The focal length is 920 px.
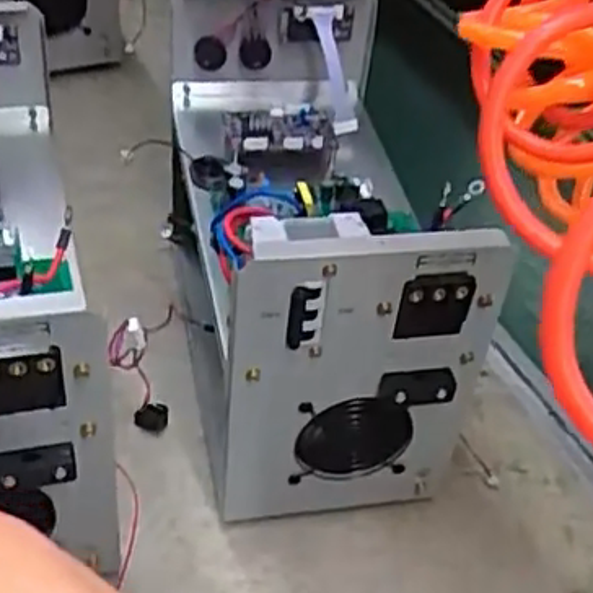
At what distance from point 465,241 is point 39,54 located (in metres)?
0.417

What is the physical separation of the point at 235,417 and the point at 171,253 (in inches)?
14.07

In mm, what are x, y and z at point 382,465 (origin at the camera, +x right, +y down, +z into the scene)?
(66, 129, 699)

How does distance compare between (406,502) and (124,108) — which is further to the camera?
(124,108)

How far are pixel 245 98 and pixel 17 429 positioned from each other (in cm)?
43.9

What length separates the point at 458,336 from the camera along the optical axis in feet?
2.019

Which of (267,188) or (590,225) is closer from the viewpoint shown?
(590,225)

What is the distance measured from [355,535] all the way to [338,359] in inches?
7.67

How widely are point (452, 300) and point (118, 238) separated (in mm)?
519

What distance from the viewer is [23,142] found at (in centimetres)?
81.8

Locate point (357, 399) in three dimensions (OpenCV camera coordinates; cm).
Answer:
(4.3, 7.2, 64.2)

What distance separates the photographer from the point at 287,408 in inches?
25.18

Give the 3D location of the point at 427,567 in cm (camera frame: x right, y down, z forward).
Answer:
(10.3, 21.2, 71.1)

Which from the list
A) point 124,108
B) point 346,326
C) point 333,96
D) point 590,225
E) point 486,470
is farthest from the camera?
point 124,108

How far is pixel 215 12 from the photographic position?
0.818 m

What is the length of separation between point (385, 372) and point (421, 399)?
0.128ft

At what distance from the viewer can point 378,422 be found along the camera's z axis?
661mm

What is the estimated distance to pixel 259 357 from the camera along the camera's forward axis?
1.975ft

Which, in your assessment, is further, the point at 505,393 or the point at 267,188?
the point at 505,393

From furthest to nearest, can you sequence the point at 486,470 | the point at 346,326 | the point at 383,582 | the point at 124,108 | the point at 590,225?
the point at 124,108
the point at 486,470
the point at 383,582
the point at 346,326
the point at 590,225

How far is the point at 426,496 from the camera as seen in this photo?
745 millimetres

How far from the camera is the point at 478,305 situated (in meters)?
0.602

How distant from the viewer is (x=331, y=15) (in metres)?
0.819
